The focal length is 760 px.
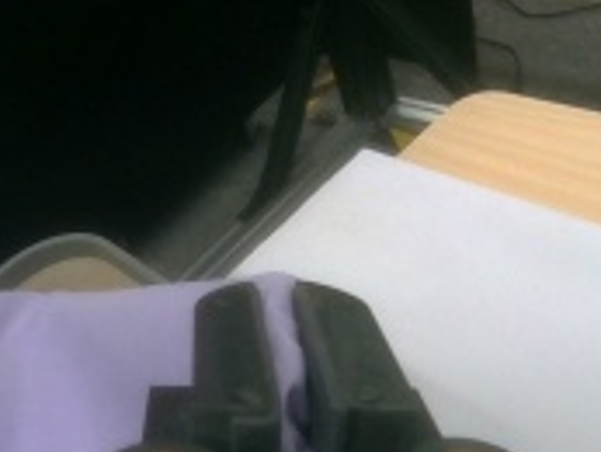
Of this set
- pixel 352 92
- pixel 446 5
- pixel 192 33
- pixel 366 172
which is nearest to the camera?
pixel 366 172

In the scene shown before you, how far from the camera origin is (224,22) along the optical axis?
128.7 cm

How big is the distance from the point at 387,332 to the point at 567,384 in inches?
3.22

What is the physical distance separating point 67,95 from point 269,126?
1.909ft

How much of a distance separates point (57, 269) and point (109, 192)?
914mm

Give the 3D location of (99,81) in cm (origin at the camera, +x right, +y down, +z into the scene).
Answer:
(-29.6, -21.0, 109.7)

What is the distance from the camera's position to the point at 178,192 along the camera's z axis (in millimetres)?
1439

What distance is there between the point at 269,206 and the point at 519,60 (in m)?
0.59

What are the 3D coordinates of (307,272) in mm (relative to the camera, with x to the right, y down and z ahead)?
(2, 25, 405)

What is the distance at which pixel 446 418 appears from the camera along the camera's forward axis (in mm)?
316

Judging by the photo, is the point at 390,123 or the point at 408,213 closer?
the point at 408,213

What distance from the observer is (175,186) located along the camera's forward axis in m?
1.43

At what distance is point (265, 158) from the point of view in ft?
4.91

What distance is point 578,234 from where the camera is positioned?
1.219 feet

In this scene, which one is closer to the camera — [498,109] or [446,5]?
[498,109]

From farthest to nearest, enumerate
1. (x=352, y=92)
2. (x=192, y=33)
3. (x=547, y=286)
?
1. (x=352, y=92)
2. (x=192, y=33)
3. (x=547, y=286)

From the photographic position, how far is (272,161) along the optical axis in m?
1.51

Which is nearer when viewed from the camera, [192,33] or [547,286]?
[547,286]

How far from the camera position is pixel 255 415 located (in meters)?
0.08

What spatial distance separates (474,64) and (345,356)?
142.9 cm

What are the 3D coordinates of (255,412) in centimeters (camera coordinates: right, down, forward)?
(-0.5, 1.9, 7.7)

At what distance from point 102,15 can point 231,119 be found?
423 millimetres

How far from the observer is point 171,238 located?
1.47m
